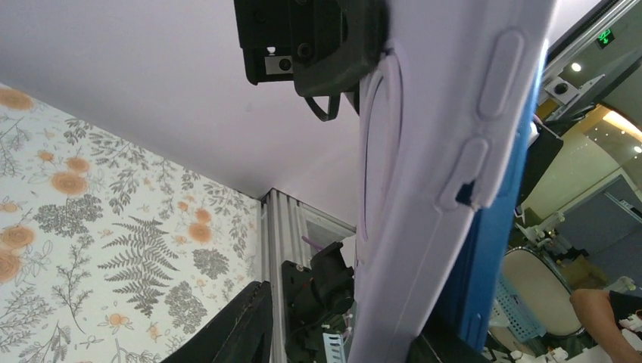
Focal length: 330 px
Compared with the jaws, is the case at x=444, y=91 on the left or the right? Right.
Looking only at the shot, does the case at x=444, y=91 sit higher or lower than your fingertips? The case at x=444, y=91 is higher in the shot.
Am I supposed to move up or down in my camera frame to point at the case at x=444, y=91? Shift up.
